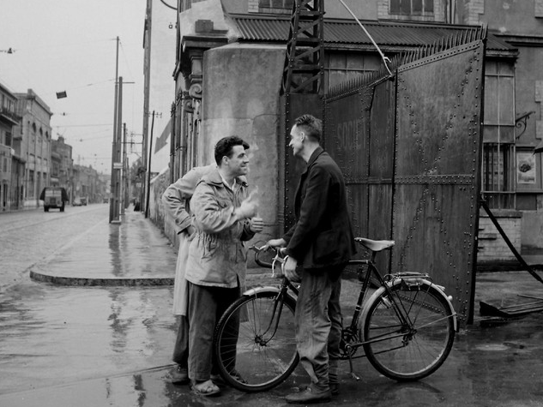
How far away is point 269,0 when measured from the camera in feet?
51.2

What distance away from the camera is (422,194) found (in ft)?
25.2

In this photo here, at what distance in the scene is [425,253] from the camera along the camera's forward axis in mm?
7563

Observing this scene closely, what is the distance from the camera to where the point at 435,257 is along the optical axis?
7306 millimetres

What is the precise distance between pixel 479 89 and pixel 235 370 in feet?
12.5

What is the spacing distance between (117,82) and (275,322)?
105 feet

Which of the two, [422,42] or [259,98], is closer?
[259,98]

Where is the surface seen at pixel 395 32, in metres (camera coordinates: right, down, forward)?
(2.95, -4.05, 15.05)

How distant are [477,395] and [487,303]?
311 centimetres

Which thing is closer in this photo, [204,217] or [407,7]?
[204,217]

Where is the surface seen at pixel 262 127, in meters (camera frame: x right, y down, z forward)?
(-0.17, -1.38, 11.46)

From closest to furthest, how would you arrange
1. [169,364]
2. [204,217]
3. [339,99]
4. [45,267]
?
[204,217], [169,364], [339,99], [45,267]

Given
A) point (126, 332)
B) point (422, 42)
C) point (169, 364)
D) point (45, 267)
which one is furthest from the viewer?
point (422, 42)

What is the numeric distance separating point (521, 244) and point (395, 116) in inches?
318

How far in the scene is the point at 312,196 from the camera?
4.52 meters

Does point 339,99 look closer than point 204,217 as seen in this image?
No

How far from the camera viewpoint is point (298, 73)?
35.6ft

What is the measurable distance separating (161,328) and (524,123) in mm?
11003

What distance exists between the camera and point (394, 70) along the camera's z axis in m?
8.40

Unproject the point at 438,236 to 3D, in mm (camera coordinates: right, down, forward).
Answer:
(1914, 383, 7267)

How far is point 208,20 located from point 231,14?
1.91 metres

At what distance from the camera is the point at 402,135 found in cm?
829

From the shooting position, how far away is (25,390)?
476cm
